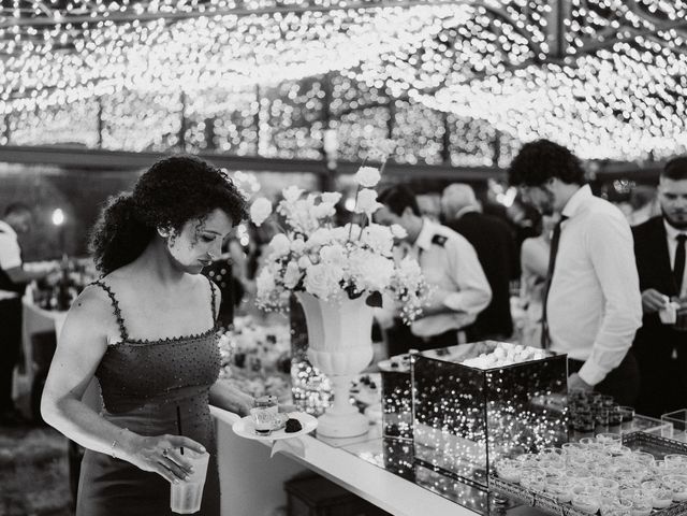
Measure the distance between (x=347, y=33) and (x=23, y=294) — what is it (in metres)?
3.63

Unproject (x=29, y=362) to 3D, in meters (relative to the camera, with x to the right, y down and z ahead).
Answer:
(-3.09, 1.03, 6.72)

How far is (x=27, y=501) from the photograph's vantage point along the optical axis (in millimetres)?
4176

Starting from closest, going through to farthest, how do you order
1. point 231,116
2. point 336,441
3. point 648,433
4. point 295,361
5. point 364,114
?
point 648,433 < point 336,441 < point 295,361 < point 231,116 < point 364,114

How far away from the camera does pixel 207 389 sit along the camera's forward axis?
6.64 feet

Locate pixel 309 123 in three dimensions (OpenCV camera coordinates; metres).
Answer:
(-0.56, -2.23, 11.29)

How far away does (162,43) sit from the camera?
15.6 ft

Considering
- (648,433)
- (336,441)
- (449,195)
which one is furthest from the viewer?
(449,195)

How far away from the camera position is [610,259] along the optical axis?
256 cm

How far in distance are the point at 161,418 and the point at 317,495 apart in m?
0.62

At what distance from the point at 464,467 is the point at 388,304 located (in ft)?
2.36

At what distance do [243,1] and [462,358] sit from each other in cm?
320

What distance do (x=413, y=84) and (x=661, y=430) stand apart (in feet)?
18.4

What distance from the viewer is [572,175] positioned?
2.79 meters

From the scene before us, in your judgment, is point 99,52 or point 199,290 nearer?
point 199,290

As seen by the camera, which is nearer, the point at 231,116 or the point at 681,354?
the point at 681,354

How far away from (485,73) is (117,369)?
582 centimetres

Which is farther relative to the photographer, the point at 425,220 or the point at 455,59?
the point at 455,59

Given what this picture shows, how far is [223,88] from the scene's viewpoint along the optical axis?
1010cm

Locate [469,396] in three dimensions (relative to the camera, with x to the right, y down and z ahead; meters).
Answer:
(0.35, 0.38, 1.88)

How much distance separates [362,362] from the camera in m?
2.44

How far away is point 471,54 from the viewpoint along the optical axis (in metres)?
6.18

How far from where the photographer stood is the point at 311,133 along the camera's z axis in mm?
11227
